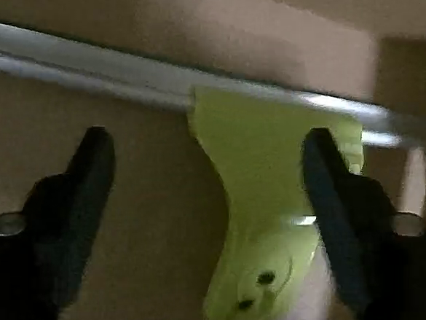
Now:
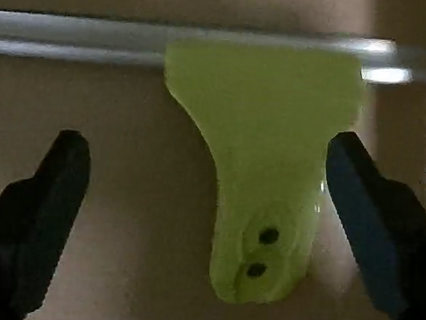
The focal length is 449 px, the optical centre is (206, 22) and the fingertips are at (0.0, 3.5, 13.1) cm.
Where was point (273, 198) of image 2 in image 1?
[276, 243]
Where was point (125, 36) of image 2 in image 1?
[146, 74]
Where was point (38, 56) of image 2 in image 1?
[56, 82]
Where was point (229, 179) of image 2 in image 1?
[238, 222]
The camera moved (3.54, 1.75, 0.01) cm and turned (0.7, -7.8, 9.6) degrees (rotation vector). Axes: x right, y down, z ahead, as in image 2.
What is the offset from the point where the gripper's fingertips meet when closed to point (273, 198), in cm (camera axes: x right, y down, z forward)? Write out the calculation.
In image 1: (276, 243)
Lens distortion: noticeable, but triangulation still works here
Without the rotation = (276, 243) rotated by (-0.7, 7.8, -9.6) degrees = (379, 238)
Parallax in x = 379 − 273 = 106 px
Pixels from centre = 379 − 206 = 173 px
Depth = (focal length × move right − pixels from centre × move ahead) ÷ parallax = (449 × 3.54 − 173 × 0.01) ÷ 106 = (1589.46 − 1.73) ÷ 106 = 1587.73 ÷ 106 = 15.0 cm
Right of the camera ≈ 2.4 cm
Down from the camera ≈ 6.3 cm
Offset = (right, down, depth) − fingertips = (2.4, 6.3, 15.0) − (0.0, 3.5, 13.1) = (2.4, 2.8, 1.9) cm
If I closed now, would that point be between the fingertips? no
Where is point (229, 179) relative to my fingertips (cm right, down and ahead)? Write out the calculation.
In image 1: (238, 222)
Lens distortion: noticeable, but triangulation still works here
Without the rotation = (238, 222) rotated by (-0.7, 7.8, -9.6) degrees = (335, 220)
Parallax in x = 335 − 229 = 106 px
Pixels from centre = 335 − 206 = 129 px
Depth = (focal length × move right − pixels from centre × move ahead) ÷ parallax = (449 × 3.54 − 129 × 0.01) ÷ 106 = (1589.46 − 1.29) ÷ 106 = 1588.17 ÷ 106 = 15.0 cm
Right of the camera ≈ 0.8 cm
Down from the camera ≈ 5.5 cm
Offset = (right, down, depth) − fingertips = (0.8, 5.5, 15.0) − (0.0, 3.5, 13.1) = (0.8, 2.0, 1.9) cm
If I closed now, would that point be between the fingertips? no
